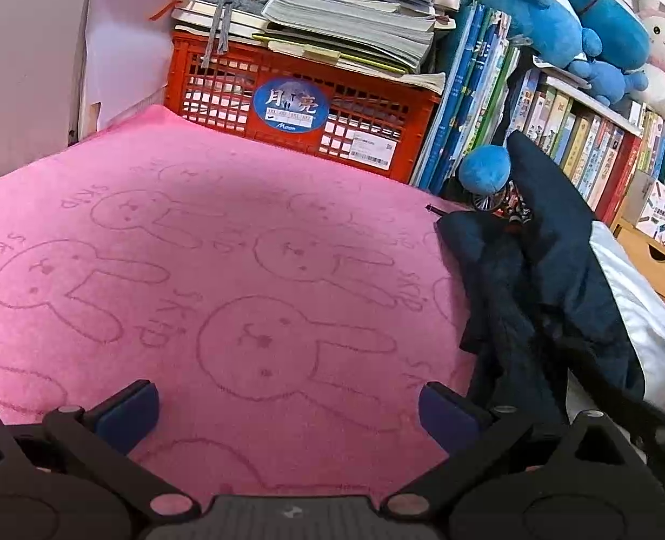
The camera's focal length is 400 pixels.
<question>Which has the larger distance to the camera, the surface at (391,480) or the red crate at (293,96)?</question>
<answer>red crate at (293,96)</answer>
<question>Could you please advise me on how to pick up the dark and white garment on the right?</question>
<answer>Pinch a fold and lift gently.</answer>
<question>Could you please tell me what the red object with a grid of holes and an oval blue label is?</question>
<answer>A plastic crate.</answer>
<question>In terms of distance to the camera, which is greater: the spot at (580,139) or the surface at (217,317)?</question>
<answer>spot at (580,139)</answer>
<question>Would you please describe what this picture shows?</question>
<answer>A gripper faces a pink cloth patterned with rabbit outlines, with a dark and white garment on the right and a red crate, books and blue plush toys behind.</answer>
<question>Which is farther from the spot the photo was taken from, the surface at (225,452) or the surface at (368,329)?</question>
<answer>surface at (368,329)</answer>
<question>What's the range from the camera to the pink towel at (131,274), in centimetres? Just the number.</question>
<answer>20.2</answer>
